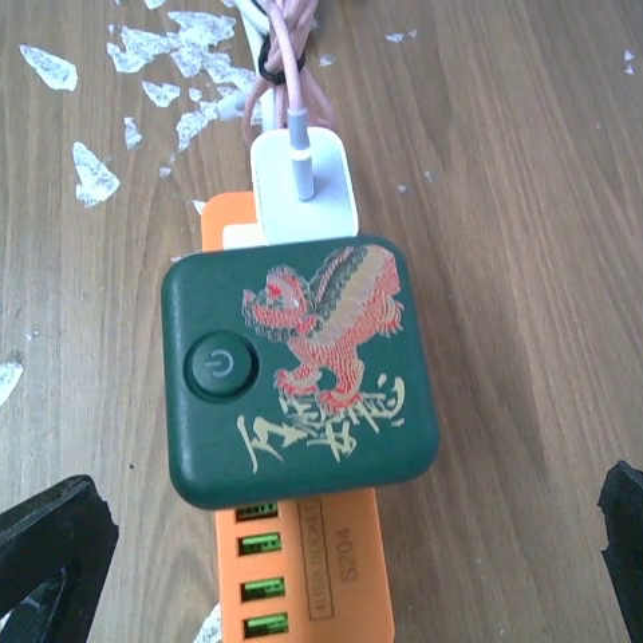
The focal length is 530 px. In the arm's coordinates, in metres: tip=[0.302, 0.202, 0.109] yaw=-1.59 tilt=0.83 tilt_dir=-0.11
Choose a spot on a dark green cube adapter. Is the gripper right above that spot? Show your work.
Dark green cube adapter: pixel (296, 382)
Going straight down, the gripper lands at: (336, 511)
Gap right in the image: about -0.012 m
Gap up in the image: about 0.024 m
Image right, in the arm's axes = (cos(yaw), sin(yaw)) = (cos(-1.59), sin(-1.59)) = (-0.019, -1.000)
Image up, in the arm's axes = (-sin(yaw), cos(yaw)) = (1.000, -0.019)
Move = gap right * image right + gap up * image up = -0.012 * (-0.019, -1.000) + 0.024 * (1.000, -0.019) = (0.024, 0.012) m
New position = tip + move = (0.302, 0.202) + (0.024, 0.012) = (0.326, 0.214) m
Length of the move = sqrt(0.024^2 + 0.012^2) = 0.027 m
Lined up (within 0.02 m)? 0.027 >= 0.02, so no
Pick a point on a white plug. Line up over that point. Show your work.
White plug: pixel (288, 220)
Going straight down, the gripper lands at: (336, 511)
Gap right in the image: about -0.016 m
Gap up in the image: about 0.074 m
Image right, in the arm's axes = (cos(yaw), sin(yaw)) = (cos(-1.59), sin(-1.59)) = (-0.019, -1.000)
Image up, in the arm's axes = (-sin(yaw), cos(yaw)) = (1.000, -0.019)
Move = gap right * image right + gap up * image up = -0.016 * (-0.019, -1.000) + 0.074 * (1.000, -0.019) = (0.074, 0.015) m
New position = tip + move = (0.302, 0.202) + (0.074, 0.015) = (0.376, 0.217) m
Length of the move = sqrt(0.074^2 + 0.015^2) = 0.076 m
Lined up before moving (within 0.02 m)? 0.076 >= 0.02, so no
